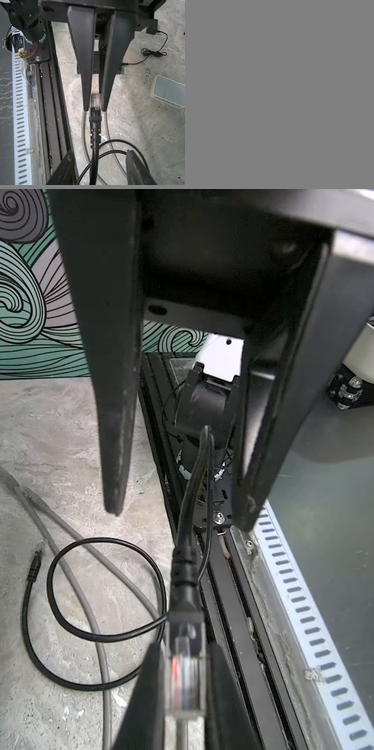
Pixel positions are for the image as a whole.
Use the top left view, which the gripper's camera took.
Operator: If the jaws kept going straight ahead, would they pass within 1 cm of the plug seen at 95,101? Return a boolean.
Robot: false
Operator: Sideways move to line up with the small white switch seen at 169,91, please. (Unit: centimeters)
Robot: 21.2 cm to the right
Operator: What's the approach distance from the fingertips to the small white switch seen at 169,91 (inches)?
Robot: 10.5 in
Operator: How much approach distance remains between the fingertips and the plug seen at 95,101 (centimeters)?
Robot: 3.7 cm
